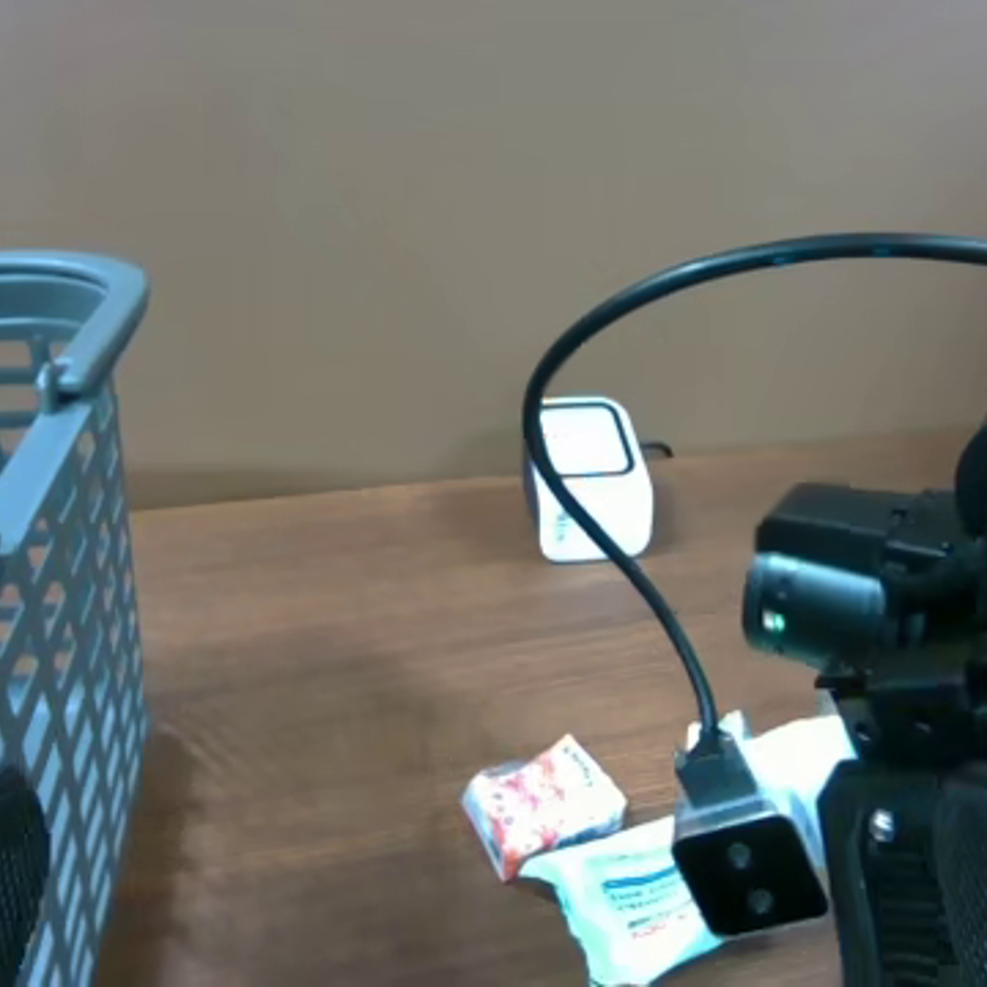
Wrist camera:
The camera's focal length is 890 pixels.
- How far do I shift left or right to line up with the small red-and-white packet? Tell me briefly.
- My estimate is 2.2 centimetres to the right.
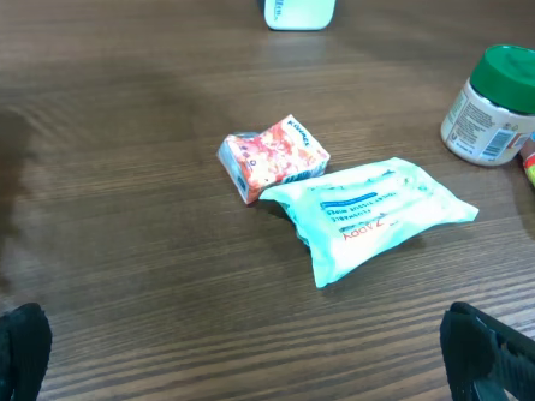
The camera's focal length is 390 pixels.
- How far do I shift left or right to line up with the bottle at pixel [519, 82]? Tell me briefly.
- My estimate is 20.2 centimetres to the right.
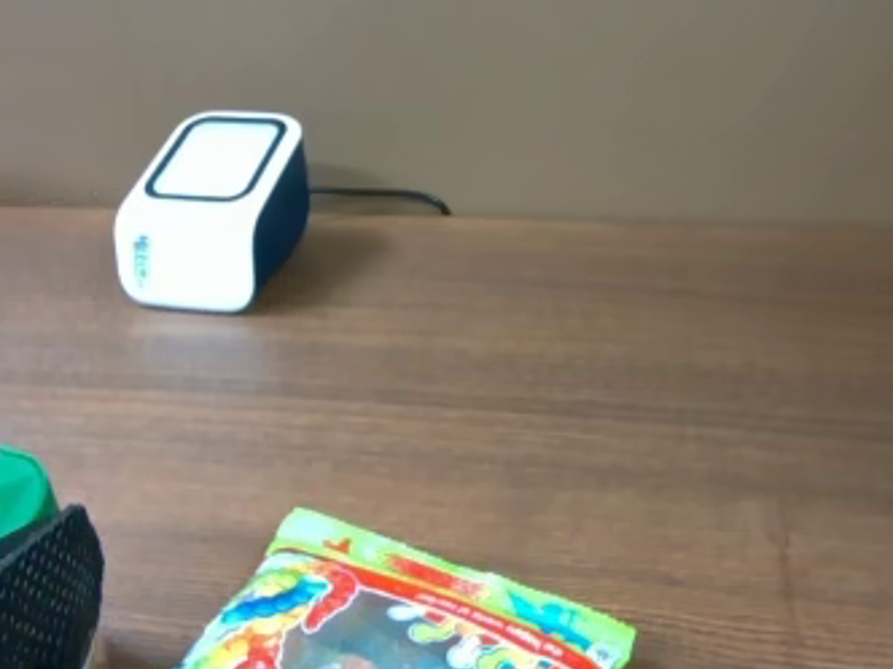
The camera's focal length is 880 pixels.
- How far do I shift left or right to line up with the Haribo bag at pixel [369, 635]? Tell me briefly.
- My estimate is 4.6 centimetres to the left.
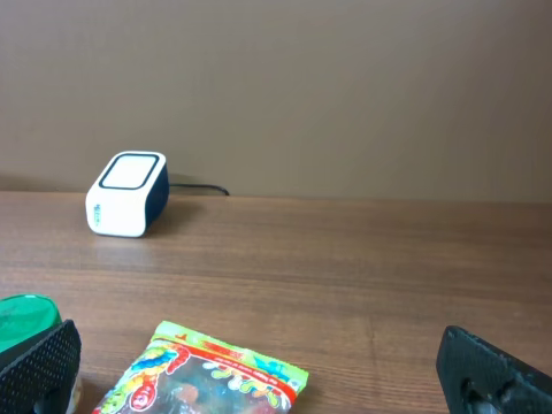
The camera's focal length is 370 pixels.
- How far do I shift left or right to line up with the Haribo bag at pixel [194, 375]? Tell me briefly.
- My estimate is 4.6 centimetres to the left.
